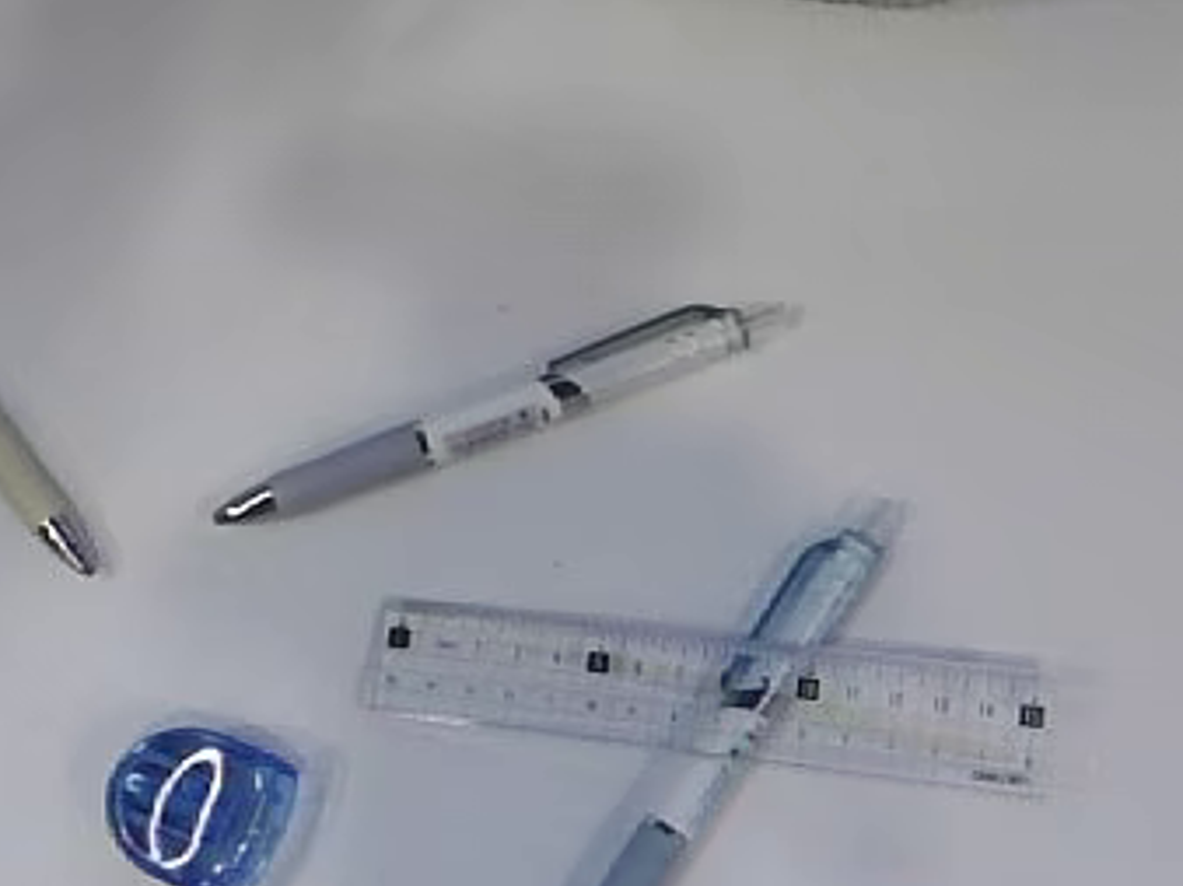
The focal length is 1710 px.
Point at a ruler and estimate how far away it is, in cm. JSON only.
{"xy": [915, 712], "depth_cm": 39.7}
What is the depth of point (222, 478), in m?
0.428
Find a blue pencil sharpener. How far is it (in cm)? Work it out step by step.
Location: (197, 800)
Endpoints: (113, 768), (283, 843)
Size in the image = sqrt((283 - 113)^2 + (843 - 768)^2) = 186 px
Real size: about 4.2 cm
Distance from the camera = focal length * real size / size in the image = 1710 * 4.2 / 186 = 38.6 cm
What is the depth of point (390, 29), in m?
0.451
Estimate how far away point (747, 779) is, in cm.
40.1
